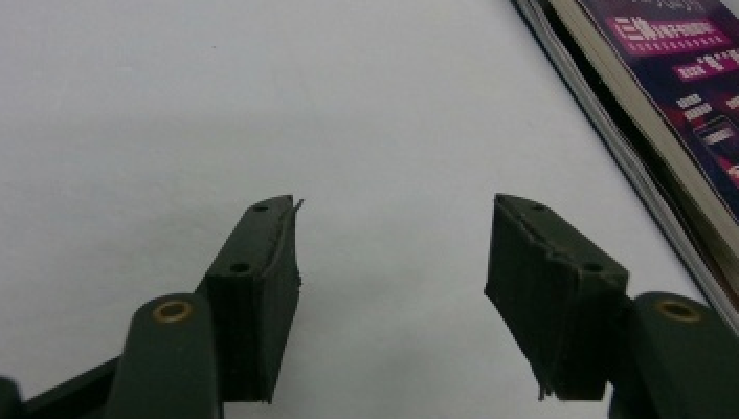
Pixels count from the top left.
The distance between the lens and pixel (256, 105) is 15.2 cm.
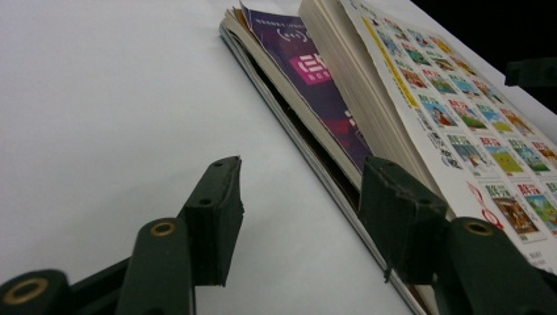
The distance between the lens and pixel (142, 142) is 15.0 cm.
